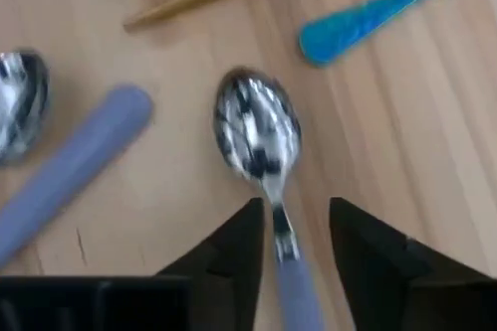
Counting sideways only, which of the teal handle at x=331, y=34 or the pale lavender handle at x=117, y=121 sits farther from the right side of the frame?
the pale lavender handle
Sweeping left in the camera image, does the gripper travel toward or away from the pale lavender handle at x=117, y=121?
toward
